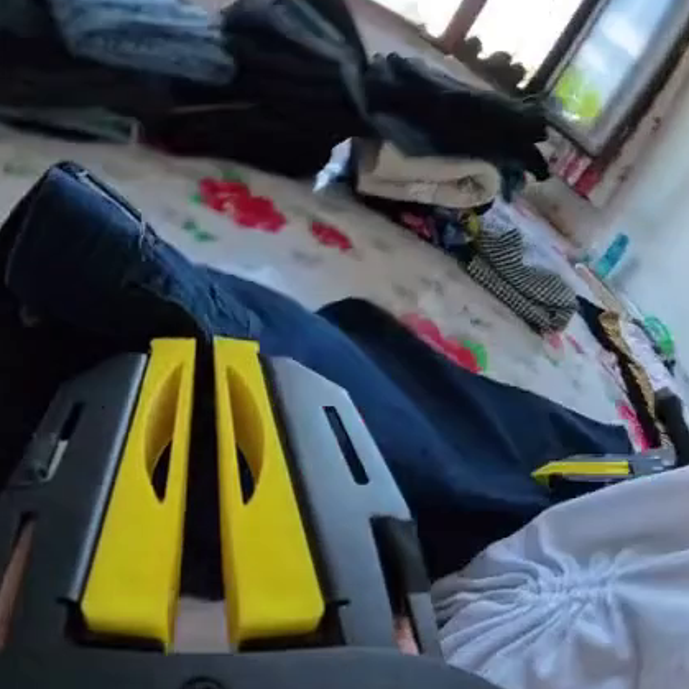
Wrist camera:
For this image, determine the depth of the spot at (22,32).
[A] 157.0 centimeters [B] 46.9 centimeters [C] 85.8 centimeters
B

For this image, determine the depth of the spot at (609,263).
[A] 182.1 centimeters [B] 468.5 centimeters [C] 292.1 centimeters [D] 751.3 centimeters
C

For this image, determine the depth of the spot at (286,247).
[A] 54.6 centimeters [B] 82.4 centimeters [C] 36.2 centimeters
B

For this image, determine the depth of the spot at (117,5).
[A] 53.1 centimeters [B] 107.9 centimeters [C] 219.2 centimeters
A

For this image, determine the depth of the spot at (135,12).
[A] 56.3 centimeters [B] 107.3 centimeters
A

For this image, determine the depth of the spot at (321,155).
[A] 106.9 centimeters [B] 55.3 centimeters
A

